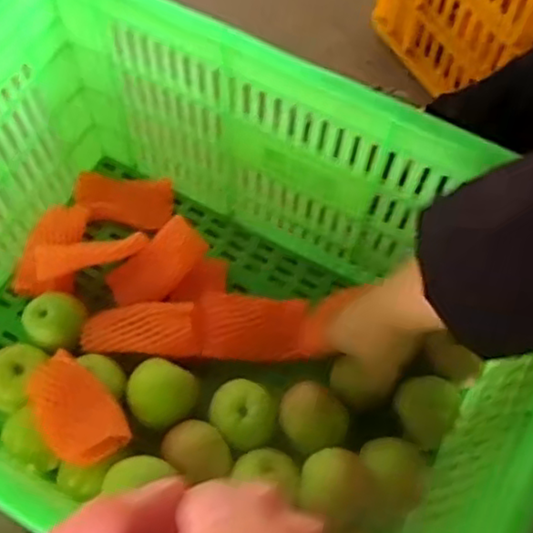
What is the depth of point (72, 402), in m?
0.586
